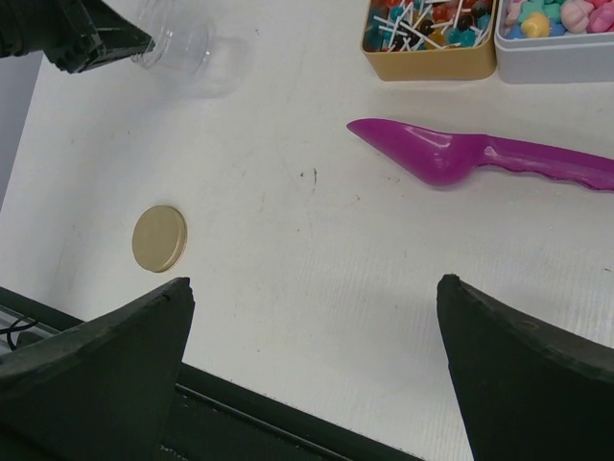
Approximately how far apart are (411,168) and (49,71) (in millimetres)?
702

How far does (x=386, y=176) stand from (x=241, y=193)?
172mm

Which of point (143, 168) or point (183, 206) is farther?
point (143, 168)

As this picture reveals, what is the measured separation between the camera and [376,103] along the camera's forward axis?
1.375 ft

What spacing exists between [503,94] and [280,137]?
231mm

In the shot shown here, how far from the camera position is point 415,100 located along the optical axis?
400mm

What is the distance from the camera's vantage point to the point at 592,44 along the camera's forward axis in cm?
28.6

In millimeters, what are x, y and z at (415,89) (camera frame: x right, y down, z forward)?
(106, -137, 401)

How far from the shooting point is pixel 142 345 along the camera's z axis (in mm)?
107

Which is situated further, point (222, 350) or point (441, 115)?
point (222, 350)

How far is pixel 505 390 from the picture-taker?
0.093 m

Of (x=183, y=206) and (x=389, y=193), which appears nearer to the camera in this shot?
(x=389, y=193)

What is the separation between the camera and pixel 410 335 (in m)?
0.362

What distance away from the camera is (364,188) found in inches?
16.11

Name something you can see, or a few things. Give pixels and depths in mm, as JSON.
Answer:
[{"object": "scoop", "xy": [447, 154], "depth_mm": 332}, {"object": "jar", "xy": [188, 48], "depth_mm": 570}]

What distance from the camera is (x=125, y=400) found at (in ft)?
0.320

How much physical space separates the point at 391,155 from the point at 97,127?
1.608ft

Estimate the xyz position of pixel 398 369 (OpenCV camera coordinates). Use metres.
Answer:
(0.081, 0.123, 0.362)
